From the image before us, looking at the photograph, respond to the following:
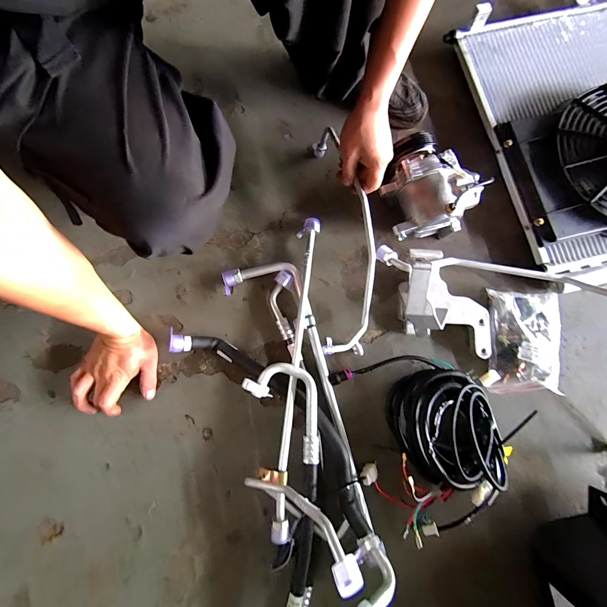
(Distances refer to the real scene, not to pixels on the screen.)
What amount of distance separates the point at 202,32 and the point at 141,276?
0.558 meters

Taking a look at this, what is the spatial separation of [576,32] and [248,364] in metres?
0.944

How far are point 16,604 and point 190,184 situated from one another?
2.141ft

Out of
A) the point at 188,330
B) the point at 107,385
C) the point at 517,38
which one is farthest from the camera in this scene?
the point at 517,38

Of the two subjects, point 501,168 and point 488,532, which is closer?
point 488,532

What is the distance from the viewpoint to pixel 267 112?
627mm

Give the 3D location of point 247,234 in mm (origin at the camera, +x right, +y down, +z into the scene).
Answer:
(-104, -131, 572)

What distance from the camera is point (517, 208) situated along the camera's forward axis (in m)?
0.565

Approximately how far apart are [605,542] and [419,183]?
579 millimetres

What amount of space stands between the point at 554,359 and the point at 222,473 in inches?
22.82

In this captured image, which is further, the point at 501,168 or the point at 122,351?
the point at 501,168

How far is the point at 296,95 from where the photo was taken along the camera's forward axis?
24.69 inches

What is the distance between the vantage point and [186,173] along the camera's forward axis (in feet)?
1.036

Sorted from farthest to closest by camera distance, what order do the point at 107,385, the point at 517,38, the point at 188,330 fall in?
the point at 517,38, the point at 188,330, the point at 107,385

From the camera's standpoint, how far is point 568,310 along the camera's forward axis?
542 mm

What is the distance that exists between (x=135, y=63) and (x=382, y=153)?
0.322 m

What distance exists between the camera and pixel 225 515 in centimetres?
48.7

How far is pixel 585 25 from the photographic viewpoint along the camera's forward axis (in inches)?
23.95

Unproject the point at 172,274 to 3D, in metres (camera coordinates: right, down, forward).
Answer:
(-0.236, -0.054, 0.553)

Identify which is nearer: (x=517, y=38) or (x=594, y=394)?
(x=594, y=394)

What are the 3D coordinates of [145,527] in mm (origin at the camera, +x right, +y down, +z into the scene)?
(-242, 342, 481)

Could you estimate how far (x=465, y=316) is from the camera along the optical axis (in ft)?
1.717

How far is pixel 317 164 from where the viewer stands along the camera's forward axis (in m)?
0.599
